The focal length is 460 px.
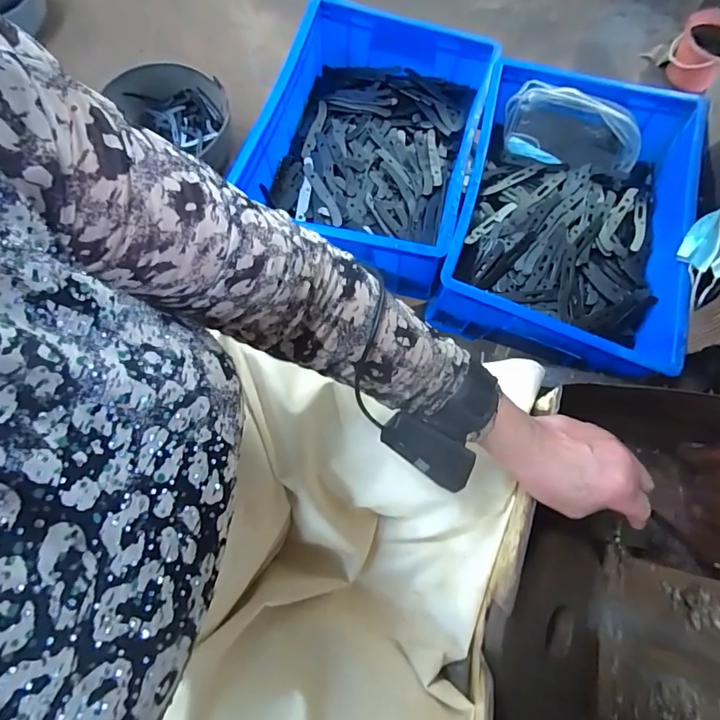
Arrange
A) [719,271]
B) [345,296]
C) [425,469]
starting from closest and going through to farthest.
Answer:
[345,296]
[425,469]
[719,271]

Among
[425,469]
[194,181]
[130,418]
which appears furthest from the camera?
[425,469]

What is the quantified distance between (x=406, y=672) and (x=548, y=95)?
75.1cm

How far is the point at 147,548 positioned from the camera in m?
0.219

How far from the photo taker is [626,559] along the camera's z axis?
50.3cm

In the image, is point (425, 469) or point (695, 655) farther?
point (695, 655)

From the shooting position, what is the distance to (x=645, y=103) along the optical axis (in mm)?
627

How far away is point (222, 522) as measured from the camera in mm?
249

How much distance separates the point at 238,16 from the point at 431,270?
1690 mm

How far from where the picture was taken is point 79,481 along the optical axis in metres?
0.200

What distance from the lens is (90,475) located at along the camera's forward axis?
20.3cm

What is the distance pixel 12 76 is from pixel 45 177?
0.034 meters

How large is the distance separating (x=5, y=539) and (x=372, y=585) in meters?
0.398

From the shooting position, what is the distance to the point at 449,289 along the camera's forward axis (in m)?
0.545

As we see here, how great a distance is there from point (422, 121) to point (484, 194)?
0.552ft

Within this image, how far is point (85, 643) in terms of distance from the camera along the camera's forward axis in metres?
0.196

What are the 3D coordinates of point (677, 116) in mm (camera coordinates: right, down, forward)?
(466, -357, 630)

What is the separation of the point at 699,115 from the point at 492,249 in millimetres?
349

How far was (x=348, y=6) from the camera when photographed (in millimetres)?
675

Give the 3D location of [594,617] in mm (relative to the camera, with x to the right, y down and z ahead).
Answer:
(272, 296, 530)

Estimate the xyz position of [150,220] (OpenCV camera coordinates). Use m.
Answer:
(-0.097, -0.065, 0.215)

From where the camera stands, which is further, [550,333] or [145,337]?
[550,333]

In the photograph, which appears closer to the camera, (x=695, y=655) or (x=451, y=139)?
(x=695, y=655)
